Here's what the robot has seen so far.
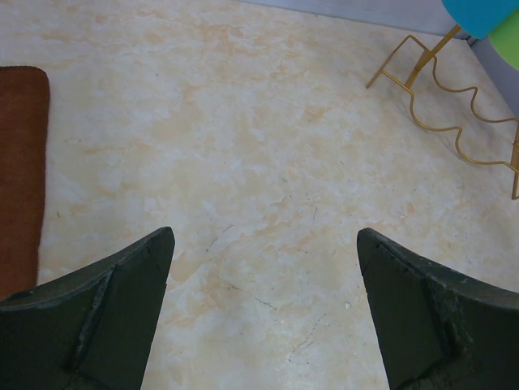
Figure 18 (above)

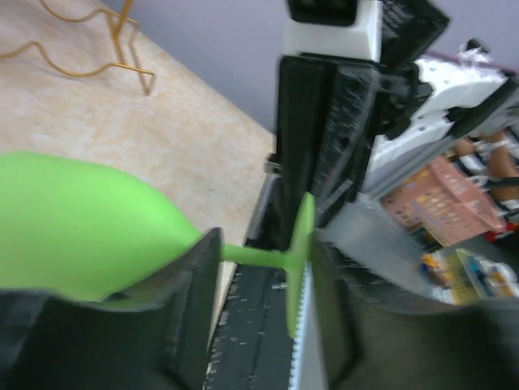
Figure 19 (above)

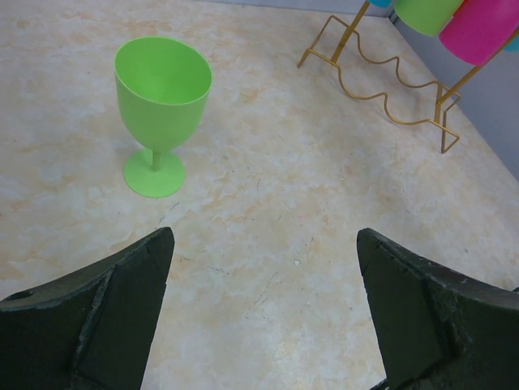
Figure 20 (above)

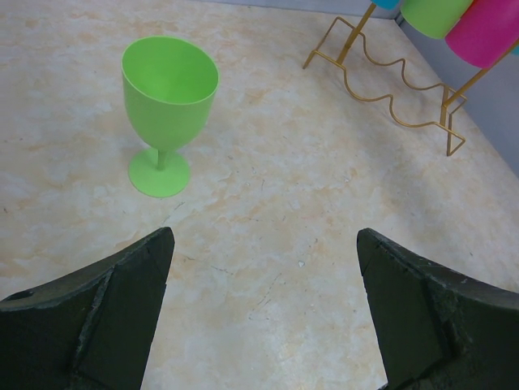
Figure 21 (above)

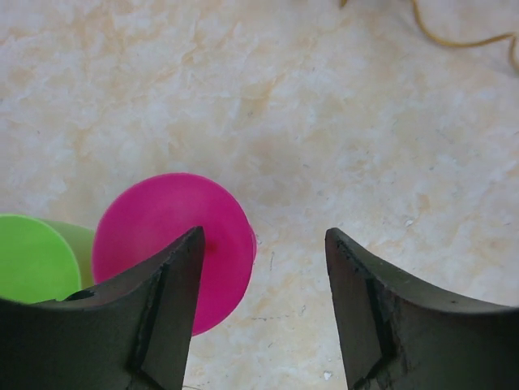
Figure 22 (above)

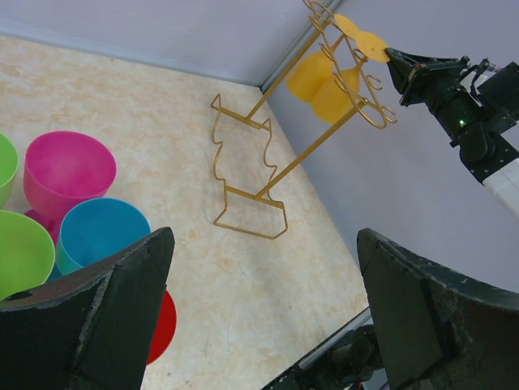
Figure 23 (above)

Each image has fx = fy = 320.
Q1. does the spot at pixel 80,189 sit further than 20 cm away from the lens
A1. Yes.

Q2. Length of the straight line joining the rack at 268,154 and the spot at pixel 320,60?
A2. 27.4 cm.

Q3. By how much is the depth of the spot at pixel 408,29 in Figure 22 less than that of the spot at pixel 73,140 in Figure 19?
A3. 6.5 cm.

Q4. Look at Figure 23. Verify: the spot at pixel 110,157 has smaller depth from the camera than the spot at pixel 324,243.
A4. Yes.

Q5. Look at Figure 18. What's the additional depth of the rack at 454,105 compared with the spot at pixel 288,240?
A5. 25.8 cm.

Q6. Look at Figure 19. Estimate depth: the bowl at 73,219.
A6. 14.6 cm.

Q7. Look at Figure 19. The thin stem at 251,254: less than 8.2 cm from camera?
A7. No.

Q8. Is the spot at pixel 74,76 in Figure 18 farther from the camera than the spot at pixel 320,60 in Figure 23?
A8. No.

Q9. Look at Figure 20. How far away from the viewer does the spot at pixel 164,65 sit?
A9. 31.0 cm.

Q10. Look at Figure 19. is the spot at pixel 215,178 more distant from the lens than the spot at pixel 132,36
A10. No.

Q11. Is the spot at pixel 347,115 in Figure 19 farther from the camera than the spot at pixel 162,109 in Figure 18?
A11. No.

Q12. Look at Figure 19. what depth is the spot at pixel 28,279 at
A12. 13.9 cm.

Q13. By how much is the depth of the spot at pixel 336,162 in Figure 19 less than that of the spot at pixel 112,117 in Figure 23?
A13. 40.6 cm.

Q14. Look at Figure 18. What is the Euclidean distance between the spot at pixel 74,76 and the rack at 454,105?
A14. 68.3 cm.

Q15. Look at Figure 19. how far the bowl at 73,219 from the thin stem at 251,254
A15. 8.8 cm.

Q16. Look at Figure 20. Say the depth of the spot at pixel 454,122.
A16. 71.4 cm.

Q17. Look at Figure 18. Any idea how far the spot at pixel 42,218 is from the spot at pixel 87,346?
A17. 28.7 cm.

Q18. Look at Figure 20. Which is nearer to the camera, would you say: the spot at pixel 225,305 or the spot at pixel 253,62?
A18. The spot at pixel 225,305.

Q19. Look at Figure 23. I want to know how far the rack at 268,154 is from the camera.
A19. 84.1 cm.

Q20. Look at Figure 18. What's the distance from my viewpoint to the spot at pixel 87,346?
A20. 7.9 cm.

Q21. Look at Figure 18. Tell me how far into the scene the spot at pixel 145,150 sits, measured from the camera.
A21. 38.0 cm.

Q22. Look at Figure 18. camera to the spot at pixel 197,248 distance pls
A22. 35.0 cm.

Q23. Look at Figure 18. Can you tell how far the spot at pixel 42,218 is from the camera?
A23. 30.8 cm.

